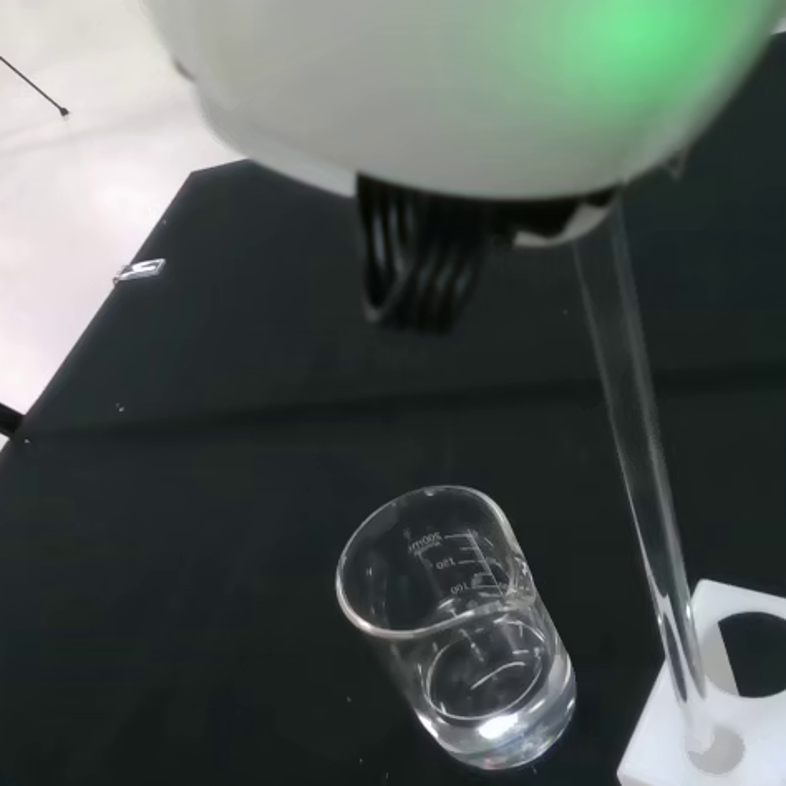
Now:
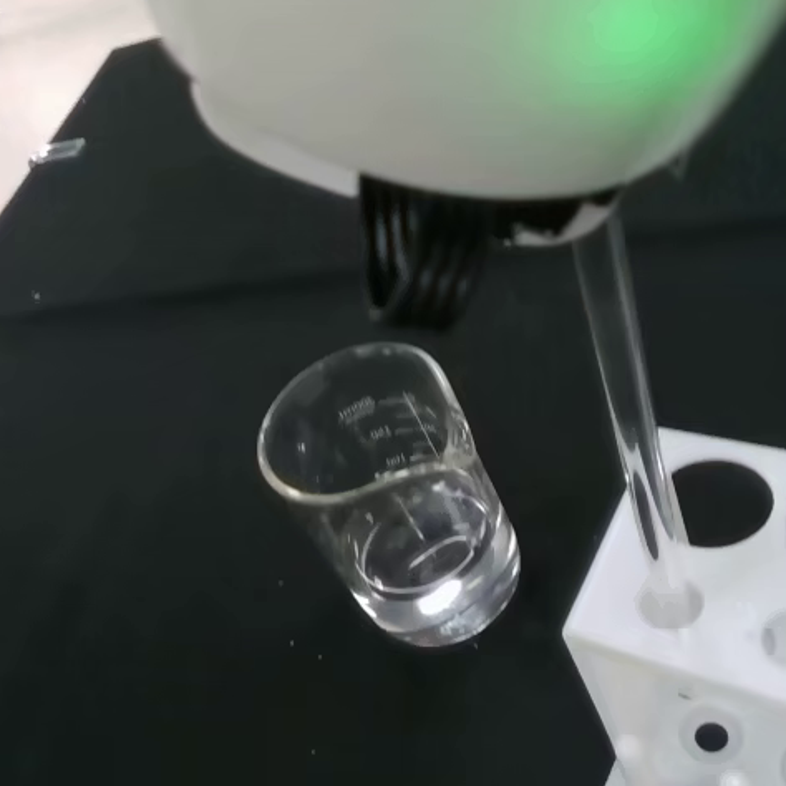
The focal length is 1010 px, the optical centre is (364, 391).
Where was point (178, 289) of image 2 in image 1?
[252, 407]
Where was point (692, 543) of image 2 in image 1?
[739, 692]
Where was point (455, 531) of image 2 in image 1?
[514, 656]
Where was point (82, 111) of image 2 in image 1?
[162, 232]
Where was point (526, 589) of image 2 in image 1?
[581, 716]
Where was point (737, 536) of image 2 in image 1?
[779, 687]
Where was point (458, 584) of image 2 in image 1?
[518, 711]
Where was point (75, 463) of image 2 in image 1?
[156, 573]
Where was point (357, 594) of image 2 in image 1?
[422, 717]
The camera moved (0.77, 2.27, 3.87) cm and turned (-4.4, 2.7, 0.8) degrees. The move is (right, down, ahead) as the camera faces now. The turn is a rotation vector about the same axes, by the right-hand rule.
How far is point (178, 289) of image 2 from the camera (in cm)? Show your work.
Same point in image 1: (252, 407)
Lens distortion: small
Corrected for the turn = (252, 407) rotated by (4.4, -2.7, -0.8) degrees = (203, 331)
Disparity in y = 331 - 289 = 42 px
Pixels from centre = 331 - 391 = -60 px
Depth = (focal length * move down - pixels from centre * move ahead) / disparity = (1010 * 2.27 - (-60) * 3.87) / 42 = (2292.7 - (-232.2)) / 42 = 2524.9 / 42 = 60.1 cm
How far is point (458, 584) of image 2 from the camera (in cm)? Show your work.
Same point in image 1: (518, 711)
Lens distortion: small
Corrected for the turn = (518, 711) rotated by (4.4, -2.7, -0.8) degrees = (471, 624)
Disparity in y = 624 - 584 = 40 px
Pixels from centre = 624 - 391 = 233 px
Depth = (focal length * move down - pixels from centre * move ahead) / disparity = (1010 * 2.27 - 233 * 3.87) / 40 = (2292.7 - 901.71) / 40 = 1390.99 / 40 = 34.8 cm
